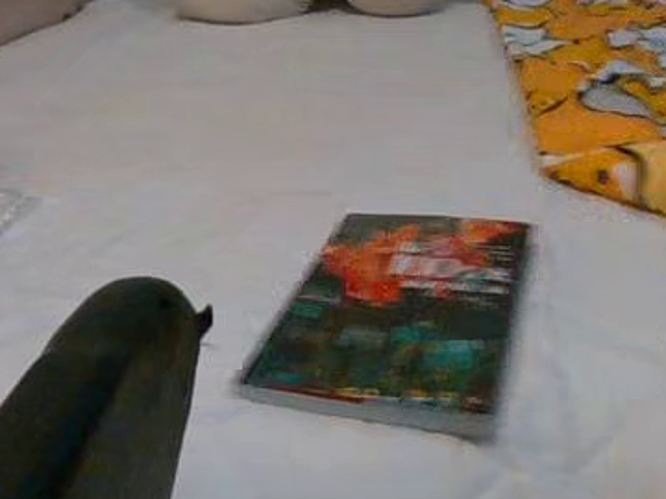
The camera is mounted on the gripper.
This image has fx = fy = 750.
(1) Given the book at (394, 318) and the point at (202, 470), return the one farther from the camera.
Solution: book at (394, 318)
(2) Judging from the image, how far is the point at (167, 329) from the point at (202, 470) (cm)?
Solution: 30.2
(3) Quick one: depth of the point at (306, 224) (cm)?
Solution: 58.2
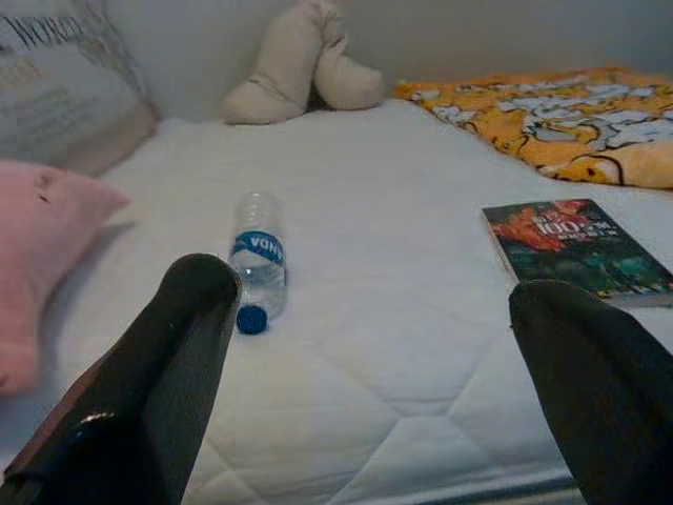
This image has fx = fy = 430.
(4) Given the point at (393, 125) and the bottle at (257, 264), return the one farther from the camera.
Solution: point at (393, 125)
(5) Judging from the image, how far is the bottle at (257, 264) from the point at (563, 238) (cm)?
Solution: 34.3
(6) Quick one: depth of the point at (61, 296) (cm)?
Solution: 49.1
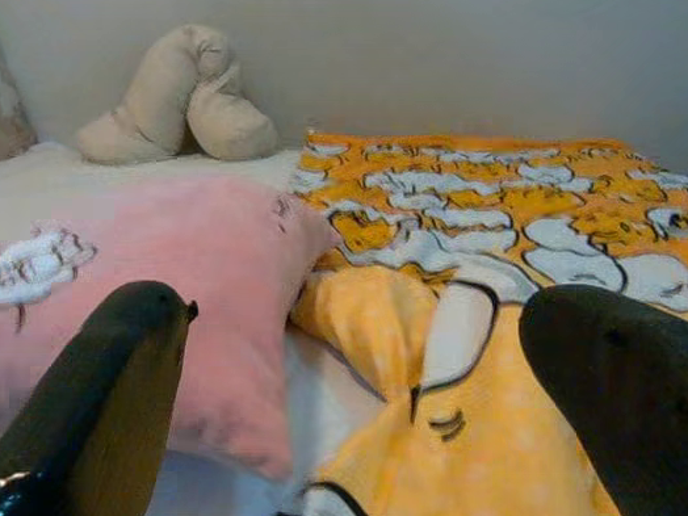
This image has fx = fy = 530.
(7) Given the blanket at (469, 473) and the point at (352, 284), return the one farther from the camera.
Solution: point at (352, 284)
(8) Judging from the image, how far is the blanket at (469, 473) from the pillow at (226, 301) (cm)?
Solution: 17.1
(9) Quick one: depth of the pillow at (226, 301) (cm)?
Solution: 33.4
